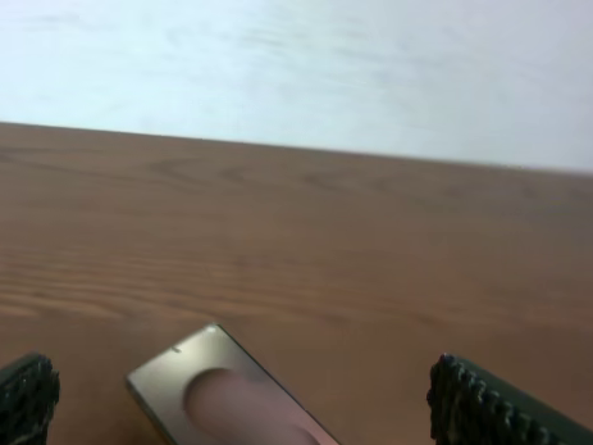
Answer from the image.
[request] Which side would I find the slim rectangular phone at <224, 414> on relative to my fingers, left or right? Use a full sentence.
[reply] The lateral correction needed for the slim rectangular phone at <224, 414> is to the left.
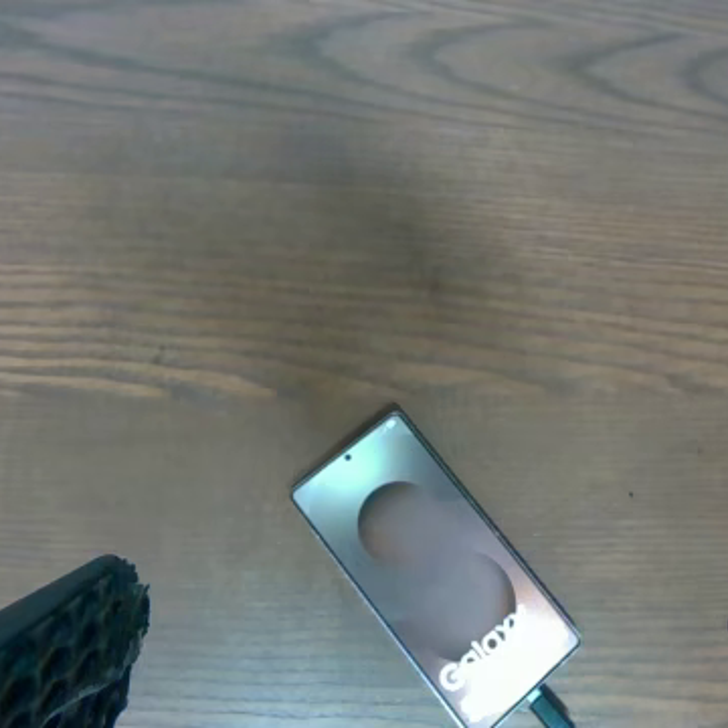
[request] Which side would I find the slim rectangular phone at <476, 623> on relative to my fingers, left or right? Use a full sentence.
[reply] The lateral correction needed for the slim rectangular phone at <476, 623> is to the right.
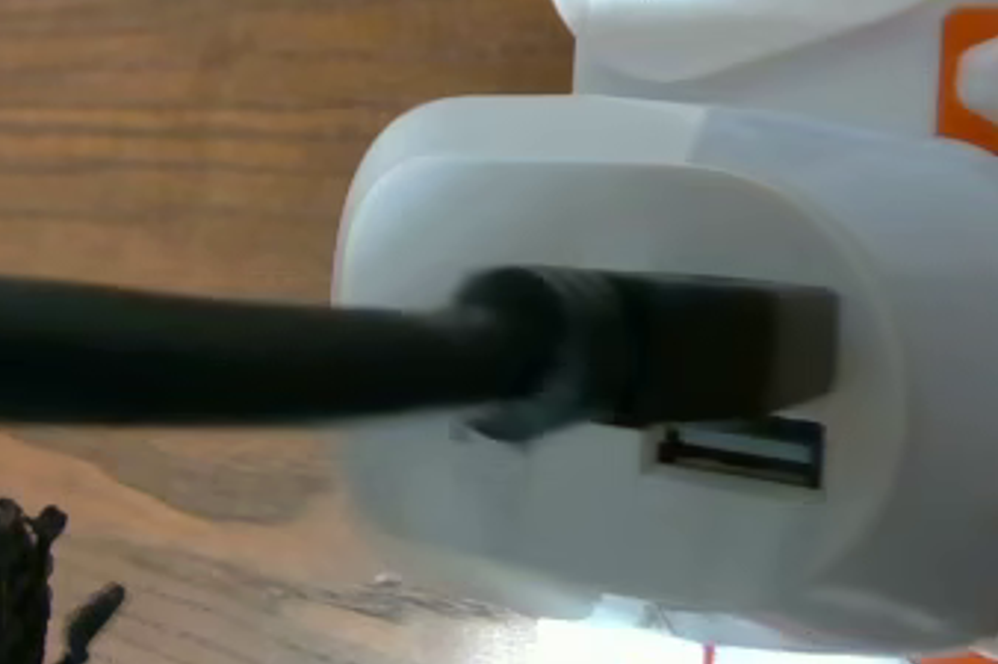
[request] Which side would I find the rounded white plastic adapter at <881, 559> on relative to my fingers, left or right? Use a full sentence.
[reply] The lateral correction needed for the rounded white plastic adapter at <881, 559> is to the right.
